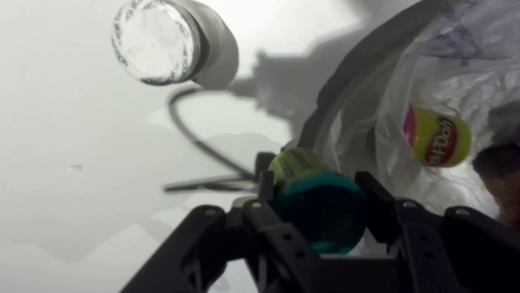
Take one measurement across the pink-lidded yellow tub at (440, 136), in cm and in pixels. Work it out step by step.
Physical size ~ 3.7 cm
Edges: (429, 166), (442, 114)
Size in pixels = sqrt((442 - 429)**2 + (166 - 114)**2) = 54 px
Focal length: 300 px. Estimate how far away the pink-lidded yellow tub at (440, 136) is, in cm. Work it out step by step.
Distance = focal length * physical size / size in pixels = 300 * 3.7 / 54 = 20.6 cm
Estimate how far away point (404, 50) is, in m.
0.209
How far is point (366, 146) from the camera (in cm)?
23.8
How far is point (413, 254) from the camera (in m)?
0.088
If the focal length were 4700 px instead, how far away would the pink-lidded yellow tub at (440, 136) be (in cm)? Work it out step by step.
Distance = focal length * physical size / size in pixels = 4700 * 3.7 / 54 = 322.0 cm
